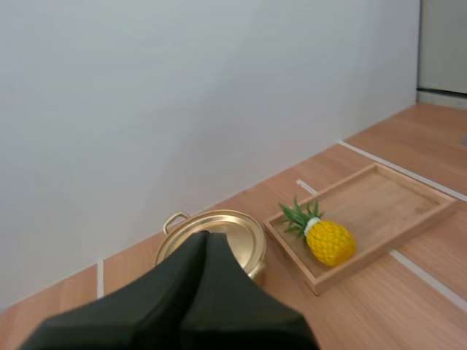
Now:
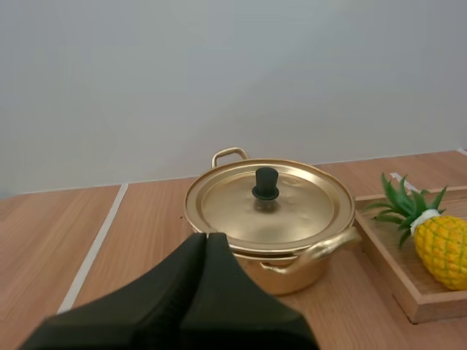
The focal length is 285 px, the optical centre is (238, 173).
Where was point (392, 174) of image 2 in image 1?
[297, 181]
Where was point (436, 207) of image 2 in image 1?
[316, 214]
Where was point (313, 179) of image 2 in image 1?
[236, 220]
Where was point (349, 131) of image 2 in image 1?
[258, 159]
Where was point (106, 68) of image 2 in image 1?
[54, 184]
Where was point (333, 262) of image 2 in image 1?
[267, 271]
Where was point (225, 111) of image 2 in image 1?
[160, 180]
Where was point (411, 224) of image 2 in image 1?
[304, 231]
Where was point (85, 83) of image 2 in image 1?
[40, 201]
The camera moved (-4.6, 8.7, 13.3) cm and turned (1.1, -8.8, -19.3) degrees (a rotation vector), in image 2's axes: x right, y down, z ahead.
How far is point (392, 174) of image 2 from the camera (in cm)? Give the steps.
Same point in image 1: (297, 181)
Lens distortion: small
With the camera's turn undone = (297, 181) rotated by (-1.1, 8.8, 19.3) degrees = (336, 214)
Shift in x = 336 - 392 = -56 px
Pixels from centre = 336 - 238 = 98 px
Depth = (focal length · move right - pixels from centre · move ahead) / shift = (285 · (-4.6) - 98 · 13.3) / (-56) = (-1311 - 1303.4) / (-56) = -2614.4 / (-56) = 46.7 cm
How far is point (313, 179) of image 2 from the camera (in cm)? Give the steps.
Same point in image 1: (236, 220)
Lens distortion: small
With the camera's turn undone = (236, 220) rotated by (-1.1, 8.8, 19.3) degrees = (263, 230)
Shift in y = 230 - 179 = 51 px
Pixels from centre = 230 - 173 = 57 px
Depth = (focal length · move down - pixels from centre · move ahead) / shift = (285 · 8.7 - 57 · 13.3) / 51 = (2479.5 - 758.1) / 51 = 1721.4 / 51 = 33.8 cm
